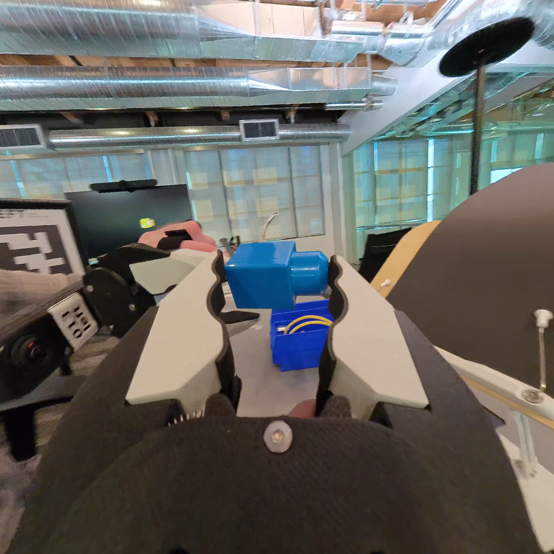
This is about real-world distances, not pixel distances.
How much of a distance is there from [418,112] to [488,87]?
900 millimetres

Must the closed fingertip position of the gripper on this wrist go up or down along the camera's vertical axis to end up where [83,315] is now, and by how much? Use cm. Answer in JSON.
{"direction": "down", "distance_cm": 4.7}

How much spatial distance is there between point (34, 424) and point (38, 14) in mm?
3011

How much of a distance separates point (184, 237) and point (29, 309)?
0.407ft

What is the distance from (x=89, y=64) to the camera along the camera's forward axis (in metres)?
3.061

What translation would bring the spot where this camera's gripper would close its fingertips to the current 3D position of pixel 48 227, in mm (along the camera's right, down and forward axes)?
(-643, -125, 502)

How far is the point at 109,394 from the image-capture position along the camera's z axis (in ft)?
0.200

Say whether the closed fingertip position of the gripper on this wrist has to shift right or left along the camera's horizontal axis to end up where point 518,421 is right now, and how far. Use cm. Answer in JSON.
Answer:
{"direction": "right", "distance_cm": 25.5}

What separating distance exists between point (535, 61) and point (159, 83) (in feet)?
13.211

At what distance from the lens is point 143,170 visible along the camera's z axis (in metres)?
4.638

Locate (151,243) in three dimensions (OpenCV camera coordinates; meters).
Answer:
(-0.128, -0.035, 0.237)

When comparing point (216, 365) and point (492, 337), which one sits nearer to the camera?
point (216, 365)

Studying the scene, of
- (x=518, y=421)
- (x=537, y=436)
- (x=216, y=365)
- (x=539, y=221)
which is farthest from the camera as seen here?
(x=537, y=436)

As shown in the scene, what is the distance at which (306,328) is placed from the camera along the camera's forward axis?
746 millimetres

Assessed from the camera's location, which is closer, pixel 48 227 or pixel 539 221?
pixel 539 221

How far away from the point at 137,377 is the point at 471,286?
0.380 m

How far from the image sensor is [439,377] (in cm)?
6.6

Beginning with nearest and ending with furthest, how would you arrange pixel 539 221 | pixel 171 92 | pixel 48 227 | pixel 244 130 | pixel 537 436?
pixel 539 221, pixel 537 436, pixel 48 227, pixel 171 92, pixel 244 130

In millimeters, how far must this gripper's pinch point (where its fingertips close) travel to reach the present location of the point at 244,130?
4759

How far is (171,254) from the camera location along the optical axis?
0.538ft

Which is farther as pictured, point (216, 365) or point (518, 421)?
point (518, 421)

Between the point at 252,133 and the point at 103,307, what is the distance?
472.6 cm

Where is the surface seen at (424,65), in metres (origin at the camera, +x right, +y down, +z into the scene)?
(1.785, -2.558, 2.806)

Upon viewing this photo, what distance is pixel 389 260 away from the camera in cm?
45.4

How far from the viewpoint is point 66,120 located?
3.882 m

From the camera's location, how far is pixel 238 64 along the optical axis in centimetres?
295.7

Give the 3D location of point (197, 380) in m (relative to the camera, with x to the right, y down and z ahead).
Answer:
(-0.022, 0.029, 0.065)
